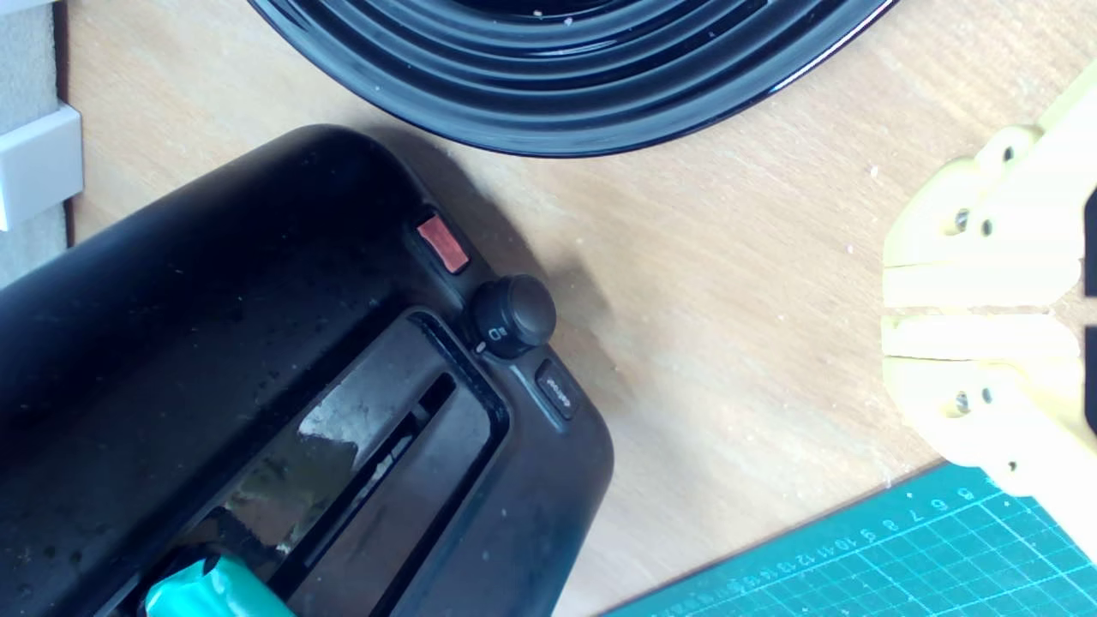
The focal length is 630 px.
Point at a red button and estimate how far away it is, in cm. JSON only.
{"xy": [435, 232], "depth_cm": 28.1}
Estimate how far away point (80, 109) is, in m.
0.458
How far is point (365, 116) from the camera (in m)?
0.341
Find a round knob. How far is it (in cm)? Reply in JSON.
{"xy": [512, 301], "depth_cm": 27.4}
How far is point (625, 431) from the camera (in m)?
0.377
